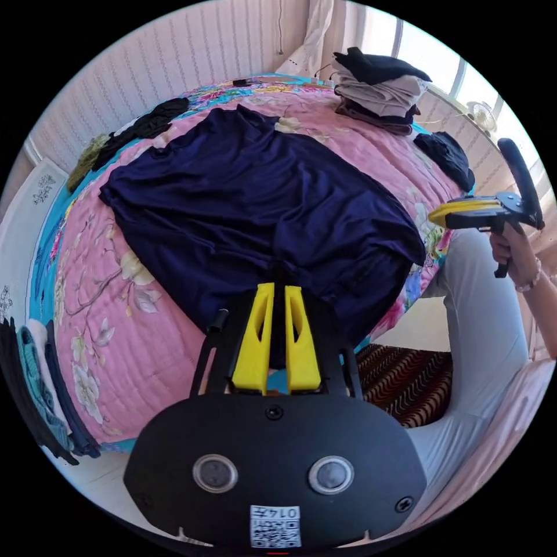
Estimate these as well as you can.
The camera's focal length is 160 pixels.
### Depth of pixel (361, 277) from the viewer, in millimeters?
199 mm

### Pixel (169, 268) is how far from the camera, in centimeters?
18.8 cm

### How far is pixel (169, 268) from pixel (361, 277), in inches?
10.0 in

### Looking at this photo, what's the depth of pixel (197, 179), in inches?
9.4 in

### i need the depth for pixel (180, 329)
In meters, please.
0.182 m

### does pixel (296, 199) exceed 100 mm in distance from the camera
yes

